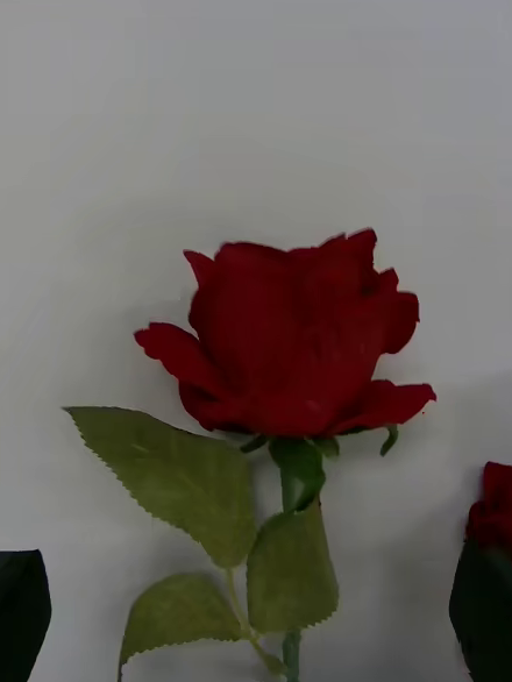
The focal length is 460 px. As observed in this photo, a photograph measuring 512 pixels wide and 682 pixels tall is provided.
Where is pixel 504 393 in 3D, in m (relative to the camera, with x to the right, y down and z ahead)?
(0.110, 0.024, 0.202)

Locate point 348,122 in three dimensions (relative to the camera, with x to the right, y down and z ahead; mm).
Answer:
(42, -100, 207)

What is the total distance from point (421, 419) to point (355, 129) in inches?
5.25

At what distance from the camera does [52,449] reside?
0.555 feet

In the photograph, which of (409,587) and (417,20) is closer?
(409,587)

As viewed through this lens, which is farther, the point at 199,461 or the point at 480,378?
the point at 480,378

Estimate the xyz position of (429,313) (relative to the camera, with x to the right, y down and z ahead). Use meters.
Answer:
(0.077, -0.012, 0.202)

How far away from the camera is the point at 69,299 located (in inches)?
6.98

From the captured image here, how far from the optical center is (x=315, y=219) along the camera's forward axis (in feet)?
0.652

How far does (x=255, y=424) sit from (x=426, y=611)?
11.8 centimetres

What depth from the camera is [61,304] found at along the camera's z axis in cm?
17.7

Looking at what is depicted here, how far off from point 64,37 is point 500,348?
234 millimetres

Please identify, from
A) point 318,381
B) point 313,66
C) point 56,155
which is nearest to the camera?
point 318,381

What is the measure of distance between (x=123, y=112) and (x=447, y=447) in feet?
0.650

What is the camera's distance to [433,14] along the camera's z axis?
0.732 feet

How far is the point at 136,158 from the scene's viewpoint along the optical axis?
18.9 centimetres

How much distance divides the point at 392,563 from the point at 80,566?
0.121 m

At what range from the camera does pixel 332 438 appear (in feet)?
0.492

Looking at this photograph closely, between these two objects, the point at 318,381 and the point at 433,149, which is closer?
the point at 318,381

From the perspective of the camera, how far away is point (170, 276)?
18.5 cm

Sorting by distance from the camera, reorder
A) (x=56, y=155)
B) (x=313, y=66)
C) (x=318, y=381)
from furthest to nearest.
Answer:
1. (x=313, y=66)
2. (x=56, y=155)
3. (x=318, y=381)

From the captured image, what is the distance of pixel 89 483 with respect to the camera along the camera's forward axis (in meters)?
0.170

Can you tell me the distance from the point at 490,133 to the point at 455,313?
9.3 cm
